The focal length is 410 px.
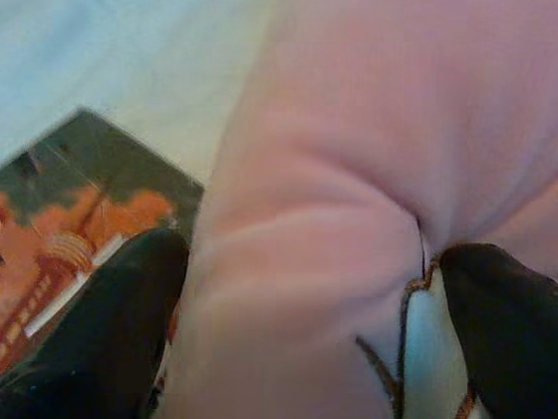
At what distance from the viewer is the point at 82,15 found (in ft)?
0.685

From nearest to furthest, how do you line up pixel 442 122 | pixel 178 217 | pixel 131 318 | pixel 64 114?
1. pixel 131 318
2. pixel 442 122
3. pixel 178 217
4. pixel 64 114

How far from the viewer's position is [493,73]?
0.089 m

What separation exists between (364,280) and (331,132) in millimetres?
31

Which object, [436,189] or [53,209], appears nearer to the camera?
[436,189]

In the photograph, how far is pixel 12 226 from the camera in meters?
0.137

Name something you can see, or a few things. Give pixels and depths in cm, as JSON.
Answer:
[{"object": "pink cloth", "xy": [336, 177], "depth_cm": 8.3}]

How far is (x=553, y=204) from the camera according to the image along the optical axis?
3.65 inches

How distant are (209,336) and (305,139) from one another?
0.043 meters

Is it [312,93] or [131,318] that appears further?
[312,93]

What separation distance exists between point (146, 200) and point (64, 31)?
0.117 meters

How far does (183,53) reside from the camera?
0.201 m

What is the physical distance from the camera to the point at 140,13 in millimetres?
214

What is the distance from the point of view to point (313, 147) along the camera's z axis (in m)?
0.085

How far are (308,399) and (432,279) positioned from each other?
0.129ft

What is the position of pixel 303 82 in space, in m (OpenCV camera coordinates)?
(0.005, -0.028, 0.091)

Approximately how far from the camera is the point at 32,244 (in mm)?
134

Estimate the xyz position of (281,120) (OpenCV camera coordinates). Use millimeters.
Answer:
(1, -19, 89)
